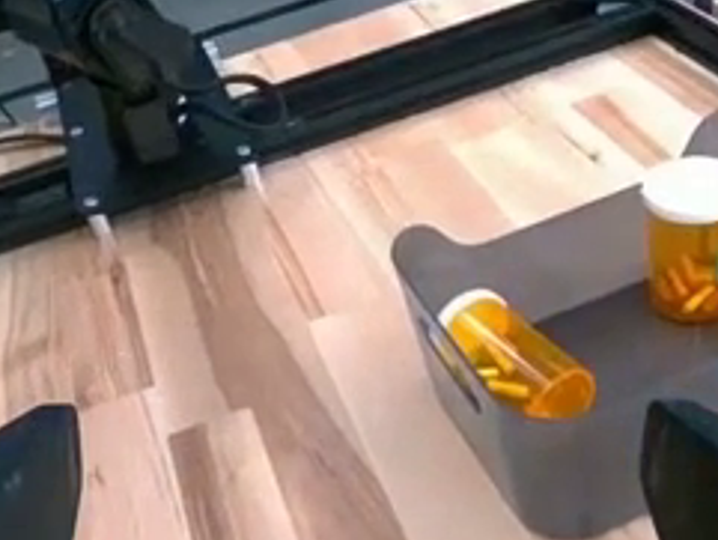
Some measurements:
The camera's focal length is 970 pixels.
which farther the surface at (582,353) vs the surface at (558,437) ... surface at (582,353)
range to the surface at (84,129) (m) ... 0.701
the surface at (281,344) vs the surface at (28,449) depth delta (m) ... 0.435
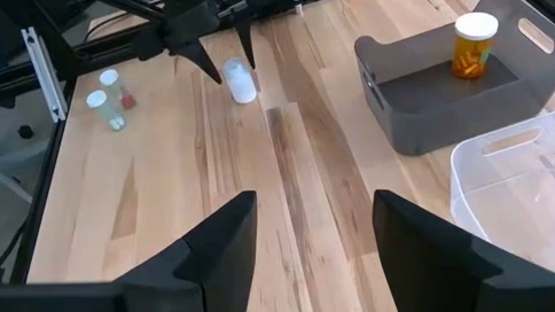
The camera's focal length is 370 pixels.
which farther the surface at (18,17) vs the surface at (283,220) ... surface at (18,17)
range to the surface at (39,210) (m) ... 0.502
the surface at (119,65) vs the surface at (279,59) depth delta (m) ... 0.092
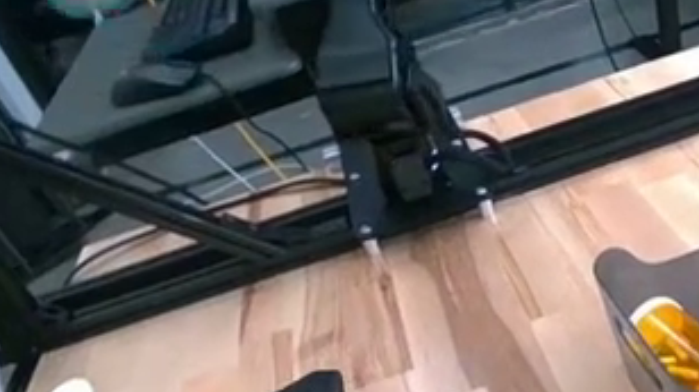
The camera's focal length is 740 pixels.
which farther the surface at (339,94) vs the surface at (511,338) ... surface at (339,94)
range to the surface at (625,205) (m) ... 0.596
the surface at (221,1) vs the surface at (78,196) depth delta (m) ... 0.584
